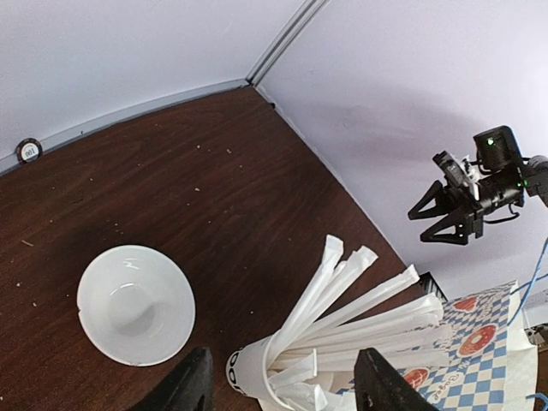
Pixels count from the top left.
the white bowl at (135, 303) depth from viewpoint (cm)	27.7
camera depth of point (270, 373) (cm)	26.3
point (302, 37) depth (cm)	59.1
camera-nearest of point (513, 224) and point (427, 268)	point (513, 224)
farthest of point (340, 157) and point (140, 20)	point (340, 157)
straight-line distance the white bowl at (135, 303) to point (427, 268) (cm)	71.4
